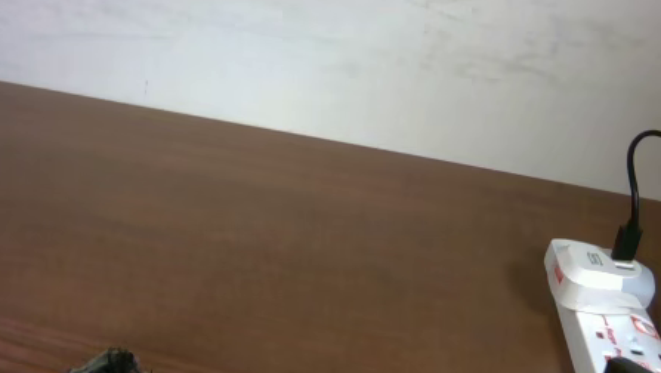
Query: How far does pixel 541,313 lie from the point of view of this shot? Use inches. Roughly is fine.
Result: The depth is 14in.
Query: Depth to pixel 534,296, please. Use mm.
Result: I'd say 387mm.
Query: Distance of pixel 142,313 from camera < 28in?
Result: Yes.
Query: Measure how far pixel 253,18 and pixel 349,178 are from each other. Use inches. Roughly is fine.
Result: It's about 9in.
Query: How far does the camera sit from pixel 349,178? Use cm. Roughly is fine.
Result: 55cm from the camera.
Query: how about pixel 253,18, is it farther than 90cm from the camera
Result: No.
